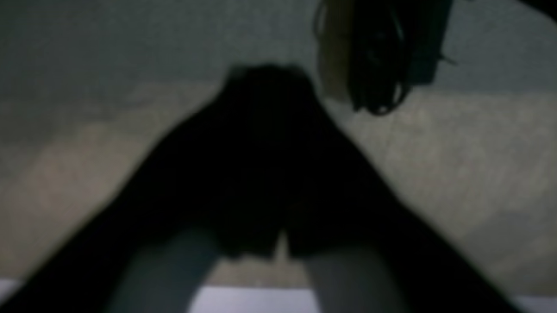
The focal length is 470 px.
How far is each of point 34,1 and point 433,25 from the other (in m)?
0.530

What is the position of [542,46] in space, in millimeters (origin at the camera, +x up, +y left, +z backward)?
(166, -394, -706)

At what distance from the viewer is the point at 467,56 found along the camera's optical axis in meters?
0.711

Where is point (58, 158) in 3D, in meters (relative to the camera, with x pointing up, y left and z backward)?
(-0.002, 0.397, -0.827)

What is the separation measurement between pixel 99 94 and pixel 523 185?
30.59 inches

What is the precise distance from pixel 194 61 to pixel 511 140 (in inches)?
21.88

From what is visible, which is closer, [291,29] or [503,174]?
[291,29]

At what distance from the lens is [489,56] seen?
0.713 meters

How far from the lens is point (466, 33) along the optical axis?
684mm

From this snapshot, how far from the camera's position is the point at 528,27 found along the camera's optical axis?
2.241 feet

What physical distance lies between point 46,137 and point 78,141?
5.5cm

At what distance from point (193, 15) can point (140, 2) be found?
0.073 metres

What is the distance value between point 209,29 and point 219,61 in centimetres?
5.4

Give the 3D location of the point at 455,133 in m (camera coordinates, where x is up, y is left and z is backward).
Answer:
(0.041, -0.301, -0.812)

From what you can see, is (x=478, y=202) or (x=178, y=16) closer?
(x=178, y=16)

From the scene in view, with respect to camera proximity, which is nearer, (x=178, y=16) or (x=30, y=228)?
(x=178, y=16)

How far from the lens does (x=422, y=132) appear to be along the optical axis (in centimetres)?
80.8

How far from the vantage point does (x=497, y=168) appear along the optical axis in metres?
0.869

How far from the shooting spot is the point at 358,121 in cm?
79.2

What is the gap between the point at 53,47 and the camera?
2.198 ft

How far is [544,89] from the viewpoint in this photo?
2.486 ft
